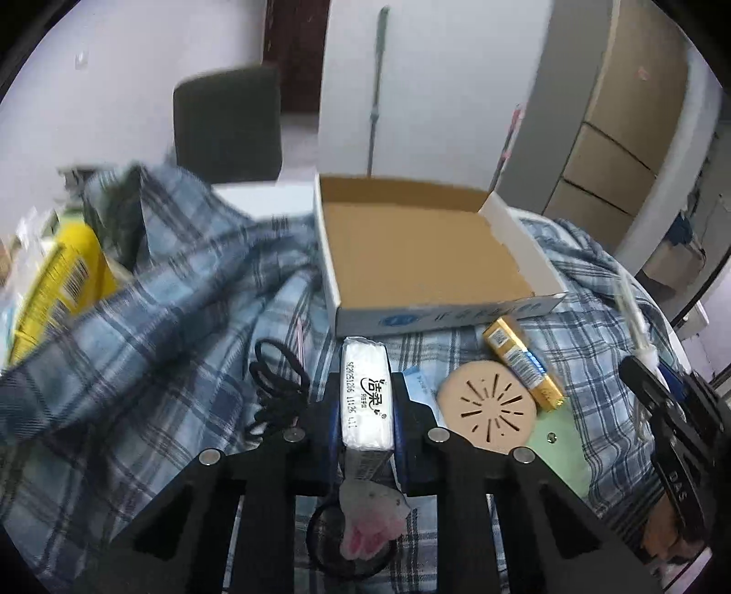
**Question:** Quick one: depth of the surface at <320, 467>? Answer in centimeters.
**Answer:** approx. 6.8 cm

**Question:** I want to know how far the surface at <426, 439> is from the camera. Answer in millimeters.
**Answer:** approx. 74 mm

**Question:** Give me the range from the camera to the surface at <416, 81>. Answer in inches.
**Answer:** approx. 36.0 in

